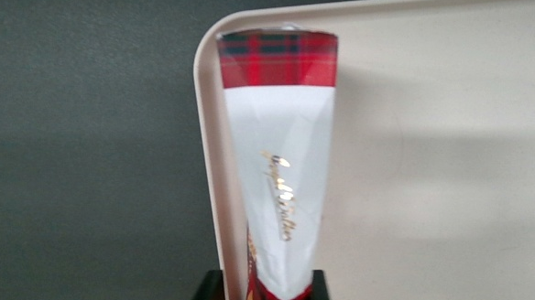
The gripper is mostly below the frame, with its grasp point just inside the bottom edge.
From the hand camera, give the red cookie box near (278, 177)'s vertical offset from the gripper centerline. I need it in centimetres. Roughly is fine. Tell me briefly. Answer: You need 6 centimeters up.
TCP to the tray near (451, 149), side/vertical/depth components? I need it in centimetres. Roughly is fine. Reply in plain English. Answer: 12 centimeters right, 6 centimeters up and 7 centimeters forward, relative to the hand.
